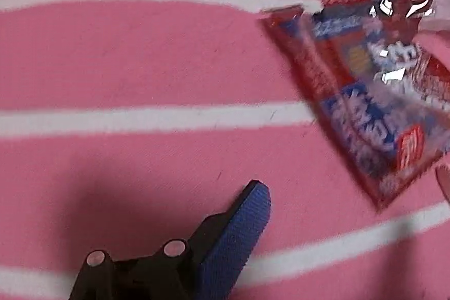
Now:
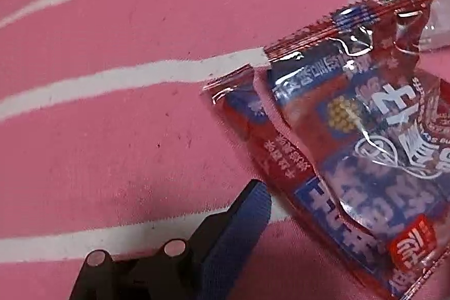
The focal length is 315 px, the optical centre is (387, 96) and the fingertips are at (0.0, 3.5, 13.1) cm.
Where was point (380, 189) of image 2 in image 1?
[379, 115]
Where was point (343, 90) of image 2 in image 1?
[361, 42]
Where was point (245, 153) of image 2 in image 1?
[287, 67]
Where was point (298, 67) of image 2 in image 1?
[334, 17]
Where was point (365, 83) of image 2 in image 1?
[376, 42]
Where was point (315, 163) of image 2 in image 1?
[337, 87]
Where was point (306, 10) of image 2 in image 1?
out of view
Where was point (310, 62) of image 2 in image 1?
[343, 16]
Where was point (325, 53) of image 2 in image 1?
[354, 12]
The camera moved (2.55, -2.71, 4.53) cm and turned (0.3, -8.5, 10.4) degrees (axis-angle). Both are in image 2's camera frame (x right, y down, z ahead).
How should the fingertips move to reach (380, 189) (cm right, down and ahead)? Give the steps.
In image 1: (379, 115)
Lens distortion: small
With the camera's turn undone = (379, 115) rotated by (-0.3, 8.5, -10.4) degrees = (429, 114)
Shift in y = 114 − 189 = -75 px
Pixels from centre = 114 − 96 = 18 px
Depth = (focal length × move down − pixels from centre × move ahead) ÷ shift = (315 × (-2.71) − 18 × 4.53) ÷ (-75) = (-853.65 − 81.54) ÷ (-75) = -935.19 ÷ (-75) = 12.5 cm
Right of the camera = (x − centre x) × depth ÷ focal length = (380 − 387) × 12.5 ÷ 315 = -0.3 cm
Down from the camera = (y − centre y) × depth ÷ focal length = (189 − 96) × 12.5 ÷ 315 = 3.7 cm
From the fingertips = (right, down, depth) − fingertips = (-0.3, 3.7, 12.5) − (0.0, 3.5, 13.1) = (-0.3, 0.2, -0.6) cm
Between the fingers? yes
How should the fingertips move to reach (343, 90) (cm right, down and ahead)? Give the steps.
In image 1: (361, 42)
Lens distortion: small
With the camera's turn undone = (361, 42) rotated by (-0.3, 8.5, -10.4) degrees = (398, 45)
Shift in x = 398 − 343 = 55 px
Pixels from centre = 398 − 387 = 11 px
Depth = (focal length × move right − pixels from centre × move ahead) ÷ shift = (315 × 2.55 − 11 × 4.53) ÷ 55 = (803.25 − 49.83) ÷ 55 = 753.42 ÷ 55 = 13.7 cm
Right of the camera = (x − centre x) × depth ÷ focal length = (343 − 387) × 13.7 ÷ 315 = -1.9 cm
Down from the camera = (y − centre y) × depth ÷ focal length = (90 − 96) × 13.7 ÷ 315 = -0.3 cm
From the fingertips = (right, down, depth) − fingertips = (-1.9, -0.3, 13.7) − (0.0, 3.5, 13.1) = (-1.9, -3.8, 0.6) cm
Between the fingers? no
